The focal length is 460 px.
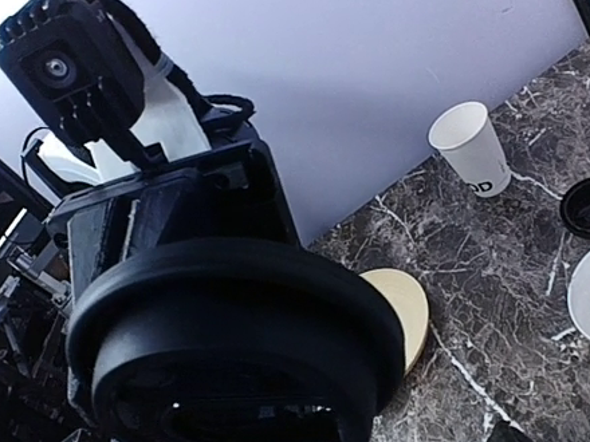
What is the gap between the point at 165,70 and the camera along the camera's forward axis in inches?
6.49

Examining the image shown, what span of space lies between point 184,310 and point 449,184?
639 millimetres

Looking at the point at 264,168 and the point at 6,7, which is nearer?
the point at 264,168

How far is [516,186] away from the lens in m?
0.57

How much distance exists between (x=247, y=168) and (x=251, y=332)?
9.8 cm

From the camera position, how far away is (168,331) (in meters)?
0.09

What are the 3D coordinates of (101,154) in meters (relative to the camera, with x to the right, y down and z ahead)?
(-0.082, -0.028, 0.181)

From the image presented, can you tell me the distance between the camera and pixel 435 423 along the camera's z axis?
0.43 metres

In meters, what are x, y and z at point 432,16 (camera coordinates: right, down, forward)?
(0.223, -0.333, 0.677)

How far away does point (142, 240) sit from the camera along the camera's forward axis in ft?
0.47

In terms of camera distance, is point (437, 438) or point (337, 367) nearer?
point (337, 367)

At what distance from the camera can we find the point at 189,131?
18.0 cm

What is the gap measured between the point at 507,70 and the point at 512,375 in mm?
556

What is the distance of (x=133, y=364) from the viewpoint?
0.09m

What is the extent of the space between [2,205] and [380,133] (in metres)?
0.76

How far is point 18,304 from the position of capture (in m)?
3.03

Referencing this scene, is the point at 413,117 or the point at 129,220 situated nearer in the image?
the point at 129,220
